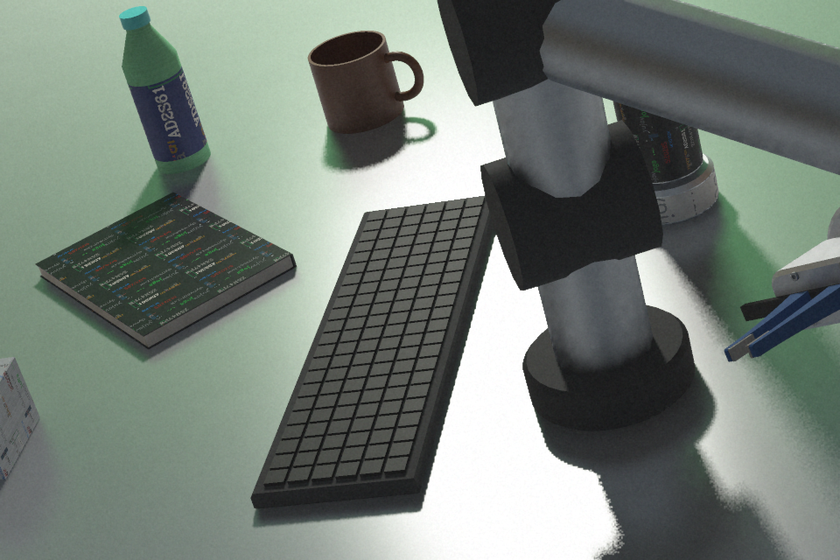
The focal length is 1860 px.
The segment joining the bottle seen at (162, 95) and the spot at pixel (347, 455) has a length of 0.66 m.
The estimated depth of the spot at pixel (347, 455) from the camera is 1.40 m.
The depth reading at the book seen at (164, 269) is 1.75 m.
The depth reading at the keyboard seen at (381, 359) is 1.51 m.
